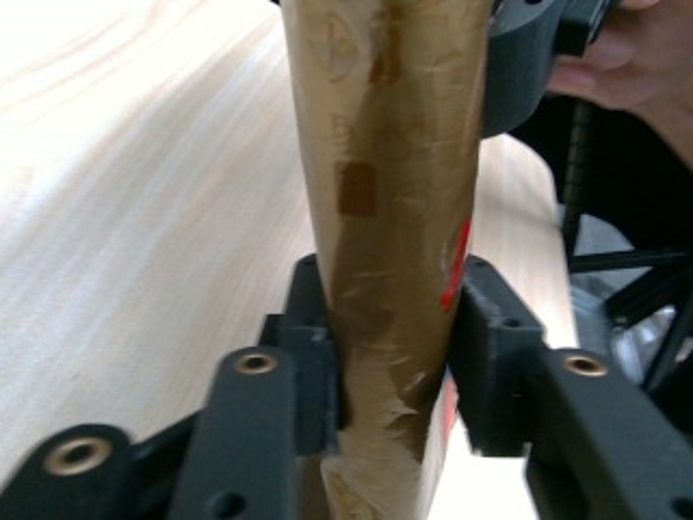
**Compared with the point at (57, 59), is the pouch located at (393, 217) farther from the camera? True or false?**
false

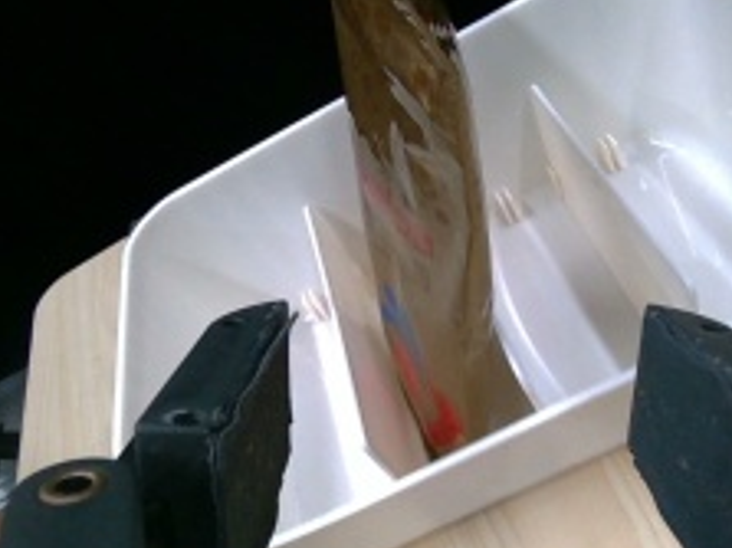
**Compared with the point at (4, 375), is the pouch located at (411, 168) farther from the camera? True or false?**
false

